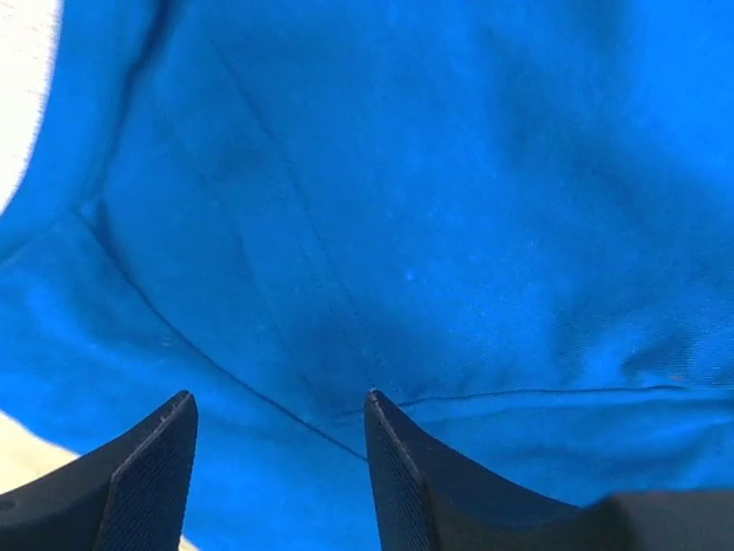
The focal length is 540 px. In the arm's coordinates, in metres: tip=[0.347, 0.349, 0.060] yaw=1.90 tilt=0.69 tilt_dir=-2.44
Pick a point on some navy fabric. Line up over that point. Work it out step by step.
Navy fabric: pixel (458, 206)
Where the gripper would land: (310, 366)
Error right in the picture ≈ 0.044 m
Error up in the picture ≈ 0.052 m
Picture right, in the arm's axes = (cos(yaw), sin(yaw)) = (cos(1.90), sin(1.90)) = (-0.323, 0.946)
Picture up, in the arm's axes = (-sin(yaw), cos(yaw)) = (-0.946, -0.323)
Move = error right * picture right + error up * picture up = 0.044 * (-0.323, 0.946) + 0.052 * (-0.946, -0.323) = (-0.063, 0.025) m
New position = tip + move = (0.347, 0.349) + (-0.063, 0.025) = (0.284, 0.374) m
Distance to move = sqrt((-0.063)^2 + 0.025^2) = 0.068 m
Lined up before the move (within 0.02 m)? 0.068 >= 0.02, so no
